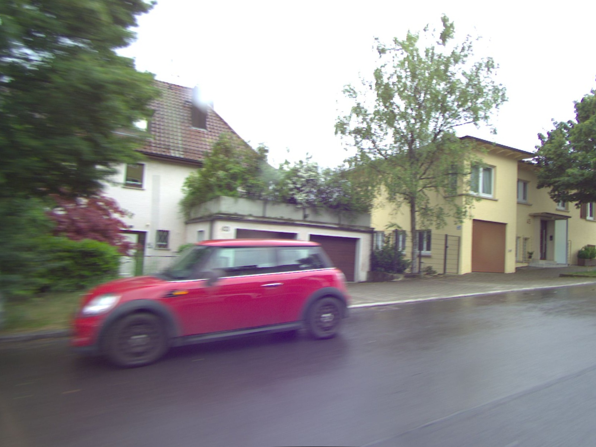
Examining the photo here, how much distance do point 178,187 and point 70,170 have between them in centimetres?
1124

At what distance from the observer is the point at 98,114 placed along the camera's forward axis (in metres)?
5.72

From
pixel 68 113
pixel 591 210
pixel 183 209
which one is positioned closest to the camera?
pixel 68 113

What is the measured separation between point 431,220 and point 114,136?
1444 cm

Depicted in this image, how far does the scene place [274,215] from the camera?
13.9 m

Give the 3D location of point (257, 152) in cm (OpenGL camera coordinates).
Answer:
(-147, 250, -1360)

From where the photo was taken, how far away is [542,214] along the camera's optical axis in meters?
19.4

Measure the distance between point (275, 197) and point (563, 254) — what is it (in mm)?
16596

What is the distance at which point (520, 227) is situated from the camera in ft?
62.6

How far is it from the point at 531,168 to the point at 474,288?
13.6 m

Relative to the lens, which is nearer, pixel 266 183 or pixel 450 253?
pixel 266 183

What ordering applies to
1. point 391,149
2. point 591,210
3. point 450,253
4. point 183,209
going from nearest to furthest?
point 391,149
point 450,253
point 183,209
point 591,210

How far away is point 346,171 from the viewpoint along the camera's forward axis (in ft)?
49.7

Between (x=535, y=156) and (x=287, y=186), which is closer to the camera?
(x=287, y=186)

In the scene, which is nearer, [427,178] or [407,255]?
[427,178]

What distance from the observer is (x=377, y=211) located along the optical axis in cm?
2135

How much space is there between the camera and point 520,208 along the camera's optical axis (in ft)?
62.8

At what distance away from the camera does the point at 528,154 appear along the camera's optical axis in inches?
680

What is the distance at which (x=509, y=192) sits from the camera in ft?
56.6

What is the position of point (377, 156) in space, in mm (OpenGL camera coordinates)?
(3890, 3127, -17704)

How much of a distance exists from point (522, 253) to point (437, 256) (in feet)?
20.6

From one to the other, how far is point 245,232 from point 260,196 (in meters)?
1.47

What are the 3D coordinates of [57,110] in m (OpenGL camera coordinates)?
(-3.73, 1.68, -5.94)
